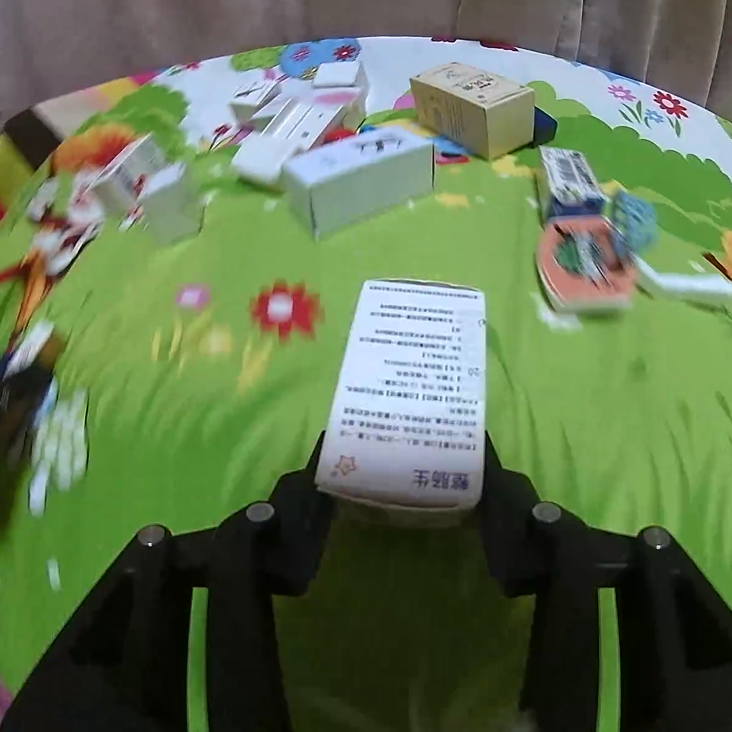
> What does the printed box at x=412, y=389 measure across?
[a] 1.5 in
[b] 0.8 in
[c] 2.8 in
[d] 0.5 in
[a] 1.5 in
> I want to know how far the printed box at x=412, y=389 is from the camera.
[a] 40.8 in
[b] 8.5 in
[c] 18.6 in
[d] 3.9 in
[d] 3.9 in
